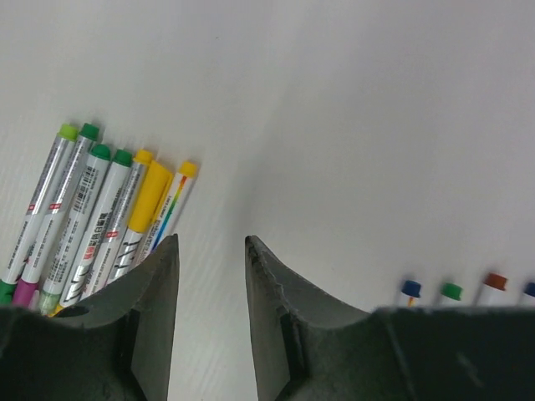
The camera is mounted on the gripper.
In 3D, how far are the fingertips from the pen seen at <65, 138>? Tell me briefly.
The fingertips are 111 mm from the pen seen at <65, 138>.
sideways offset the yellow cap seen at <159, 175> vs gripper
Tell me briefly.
My estimate is 30 mm left.
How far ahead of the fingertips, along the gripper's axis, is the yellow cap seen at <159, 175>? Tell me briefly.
That'd be 59 mm.
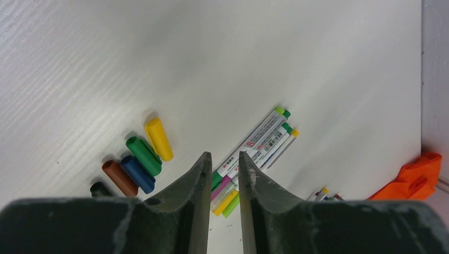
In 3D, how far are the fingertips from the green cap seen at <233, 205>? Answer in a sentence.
The fingertips are 154 mm from the green cap seen at <233, 205>.
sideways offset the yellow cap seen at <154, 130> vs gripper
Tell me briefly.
My estimate is 59 mm left.
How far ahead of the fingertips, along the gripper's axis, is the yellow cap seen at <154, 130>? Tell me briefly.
That'd be 38 mm.
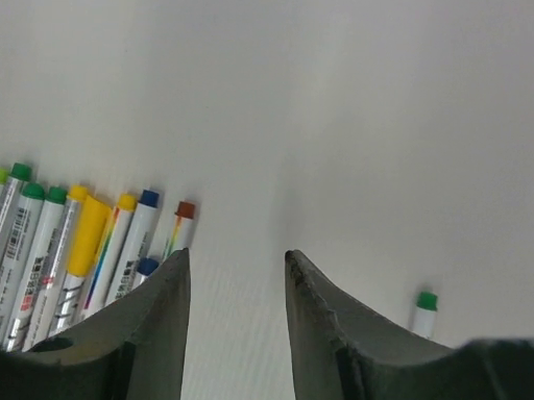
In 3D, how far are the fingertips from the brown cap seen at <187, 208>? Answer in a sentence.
The fingertips are 92 mm from the brown cap seen at <187, 208>.
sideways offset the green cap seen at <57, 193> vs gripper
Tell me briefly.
My estimate is 96 mm left.
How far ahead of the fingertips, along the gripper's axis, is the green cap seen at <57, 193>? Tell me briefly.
That'd be 74 mm.
